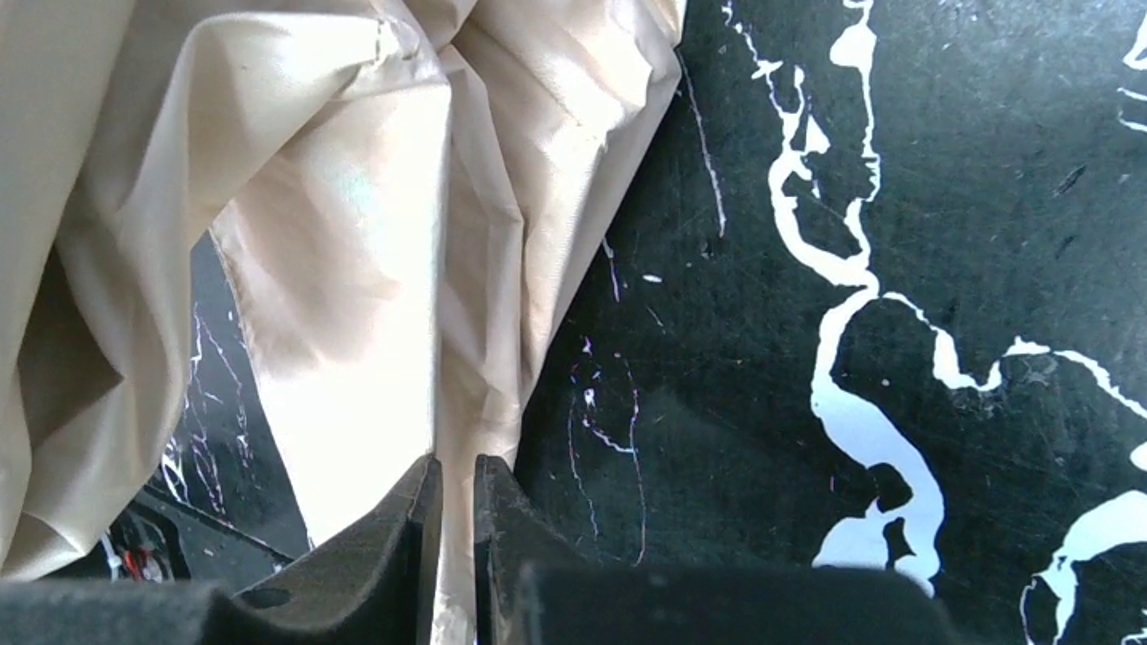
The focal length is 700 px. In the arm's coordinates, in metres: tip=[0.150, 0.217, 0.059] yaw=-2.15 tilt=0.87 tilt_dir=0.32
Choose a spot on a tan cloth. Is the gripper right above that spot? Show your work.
Tan cloth: pixel (357, 239)
Where the gripper would land: (580, 408)
Error right in the image ≈ -0.027 m
Error up in the image ≈ 0.047 m
Image right, in the arm's axes = (cos(yaw), sin(yaw)) = (cos(-2.15), sin(-2.15)) = (-0.547, -0.837)
Image up, in the arm's axes = (-sin(yaw), cos(yaw)) = (0.837, -0.547)
Move = error right × image right + error up × image up = -0.027 × (-0.547, -0.837) + 0.047 × (0.837, -0.547) = (0.054, -0.003) m
Target = tip + move = (0.150, 0.217) + (0.054, -0.003) = (0.204, 0.214) m
Distance to move = √(0.054² + (-0.003)²) = 0.054 m
Lined up (within 0.02 m)? 0.054 ≥ 0.02, so no
